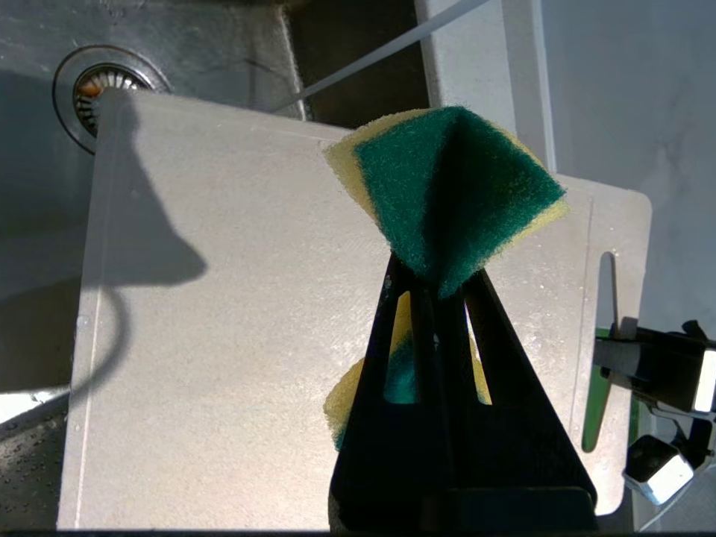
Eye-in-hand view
1. Who's closer to the camera, the spot at pixel [218, 230] or the spot at pixel [57, 195]?
spot at pixel [218, 230]
2. closer to camera: the spot at pixel [325, 92] or the spot at pixel [18, 126]?
spot at pixel [18, 126]
3. what's the real distance the spot at pixel [325, 92] to the spot at pixel [715, 377]
Report lengths in centimetres. Leave out the unit.
54.4
4. Where along the depth axis is the spot at pixel [715, 377], counting from the camera, in centimetres? Leave out the unit.
33.7
5. How far are the spot at pixel [47, 105] and the spot at pixel [57, 195] from each other, in centimetres? Leave out the unit.
8.7
